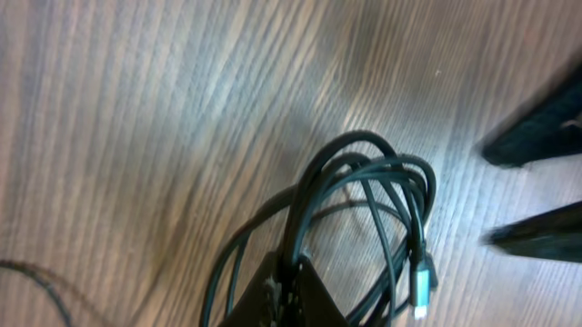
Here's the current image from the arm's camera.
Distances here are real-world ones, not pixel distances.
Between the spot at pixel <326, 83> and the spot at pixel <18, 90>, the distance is 18.4 centimeters.
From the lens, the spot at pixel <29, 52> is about 17.0 centimeters away.
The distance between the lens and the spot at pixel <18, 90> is 17.1 centimeters.
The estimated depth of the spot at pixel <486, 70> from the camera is 21.1 centimeters.
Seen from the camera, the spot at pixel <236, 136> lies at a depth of 19.1 centimeters.
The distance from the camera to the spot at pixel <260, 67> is 18.9 centimeters.
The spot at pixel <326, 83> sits 19.6 centimeters from the camera.
